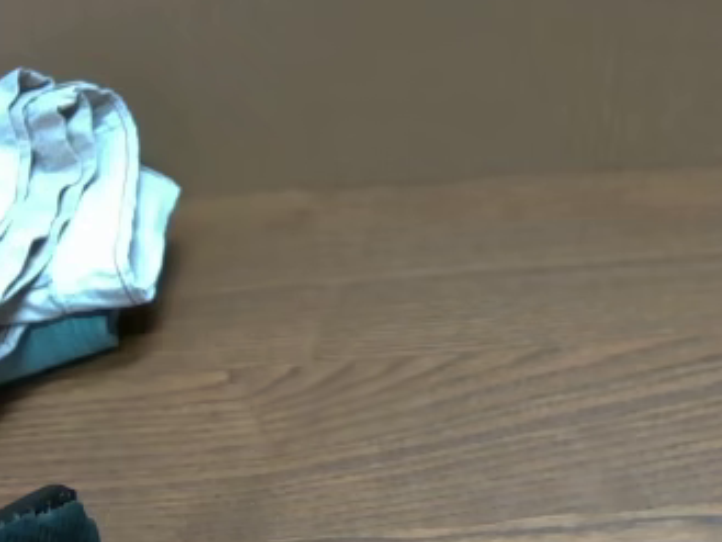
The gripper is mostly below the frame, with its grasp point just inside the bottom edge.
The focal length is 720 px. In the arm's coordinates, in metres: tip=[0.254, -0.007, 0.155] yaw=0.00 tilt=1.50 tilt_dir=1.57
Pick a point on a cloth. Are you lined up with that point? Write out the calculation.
Cloth: at (58, 341)
Where the gripper would land if lowered straight down: below the picture
Error right in the picture ≈ -0.208 m
Error up in the picture ≈ 0.253 m
Picture right, in the arm's axes = (cos(yaw), sin(yaw)) = (cos(0.00), sin(0.00)) = (1.000, 0.000)
Picture up, in the arm's axes = (-sin(yaw), cos(yaw)) = (0.000, 1.000)
Move = error right × picture right + error up × picture up = -0.208 × (1.000, 0.000) + 0.253 × (0.000, 1.000) = (-0.208, 0.253) m
Target = tip + move = (0.254, -0.007) + (-0.208, 0.253) = (0.046, 0.246) m
Distance to move = √((-0.208)² + 0.253²) = 0.328 m
Lined up (within 0.02 m)? 0.328 ≥ 0.02, so no
